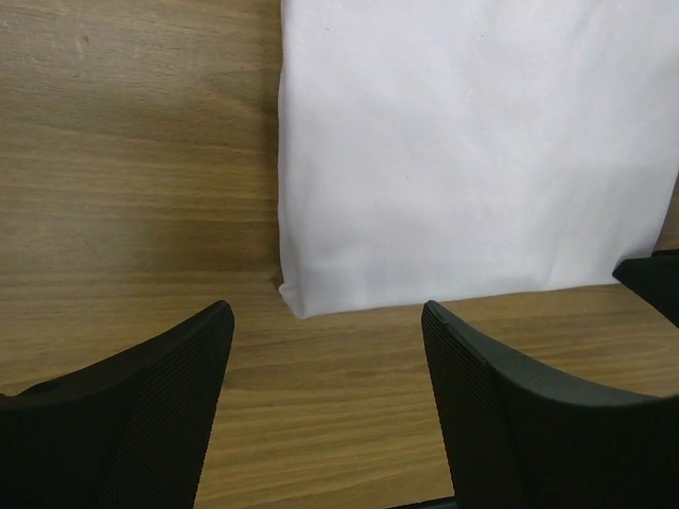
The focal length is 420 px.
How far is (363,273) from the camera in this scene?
0.190m

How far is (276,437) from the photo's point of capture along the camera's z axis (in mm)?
226

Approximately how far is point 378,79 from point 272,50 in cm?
4.4

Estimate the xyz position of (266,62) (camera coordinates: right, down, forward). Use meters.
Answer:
(-0.030, -0.078, 0.163)

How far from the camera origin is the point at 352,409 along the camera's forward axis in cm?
23.6

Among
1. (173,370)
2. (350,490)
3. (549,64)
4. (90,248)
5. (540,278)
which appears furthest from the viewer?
(350,490)

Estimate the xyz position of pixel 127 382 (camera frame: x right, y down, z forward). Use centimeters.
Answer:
(-4.2, 2.4, 8.0)

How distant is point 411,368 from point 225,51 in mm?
184

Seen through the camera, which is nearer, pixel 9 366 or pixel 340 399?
pixel 9 366

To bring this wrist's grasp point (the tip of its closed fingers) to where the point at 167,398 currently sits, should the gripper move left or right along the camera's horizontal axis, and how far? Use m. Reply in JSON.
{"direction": "left", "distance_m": 0.035}

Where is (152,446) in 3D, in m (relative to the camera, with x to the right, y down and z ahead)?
(-0.041, 0.041, 0.090)

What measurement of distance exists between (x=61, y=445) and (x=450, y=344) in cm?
8.9

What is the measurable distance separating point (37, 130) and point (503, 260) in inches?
8.33

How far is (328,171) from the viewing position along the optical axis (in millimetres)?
171

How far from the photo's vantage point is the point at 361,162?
6.90 inches

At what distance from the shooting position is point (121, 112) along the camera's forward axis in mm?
154

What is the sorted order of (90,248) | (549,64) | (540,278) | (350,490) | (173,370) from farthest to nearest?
(350,490) > (540,278) > (549,64) > (90,248) > (173,370)

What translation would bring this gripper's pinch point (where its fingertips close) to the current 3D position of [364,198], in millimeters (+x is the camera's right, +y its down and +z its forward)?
(16, -45, 30)

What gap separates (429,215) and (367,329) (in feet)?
0.224

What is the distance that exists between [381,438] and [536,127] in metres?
0.193

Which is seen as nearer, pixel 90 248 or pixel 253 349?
pixel 90 248

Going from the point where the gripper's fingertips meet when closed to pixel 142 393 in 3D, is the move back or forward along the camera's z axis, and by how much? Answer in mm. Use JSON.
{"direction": "back", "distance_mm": 63}

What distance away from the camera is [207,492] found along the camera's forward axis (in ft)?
0.737

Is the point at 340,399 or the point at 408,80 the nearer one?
the point at 408,80

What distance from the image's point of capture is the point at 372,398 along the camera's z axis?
0.780 feet

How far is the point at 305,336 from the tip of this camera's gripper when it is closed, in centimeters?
6.5

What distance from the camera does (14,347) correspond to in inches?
6.69
